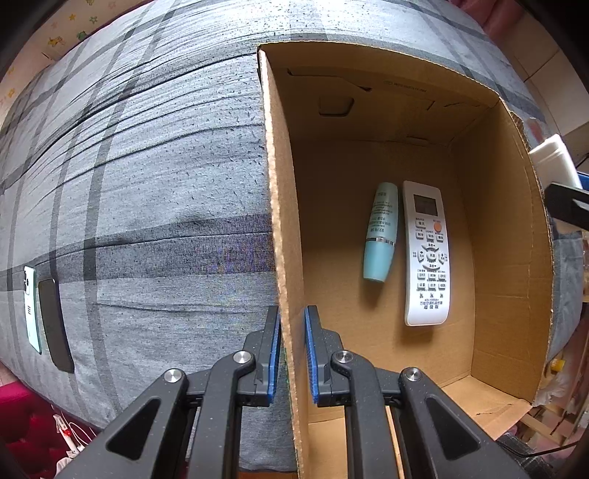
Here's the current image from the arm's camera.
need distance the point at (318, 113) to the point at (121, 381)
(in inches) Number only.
14.5

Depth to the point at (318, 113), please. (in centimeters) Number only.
16.4

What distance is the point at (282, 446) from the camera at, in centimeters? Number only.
17.8

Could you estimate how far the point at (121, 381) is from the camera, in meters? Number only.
0.192

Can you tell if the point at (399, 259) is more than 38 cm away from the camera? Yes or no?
no

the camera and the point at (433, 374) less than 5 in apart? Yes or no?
no

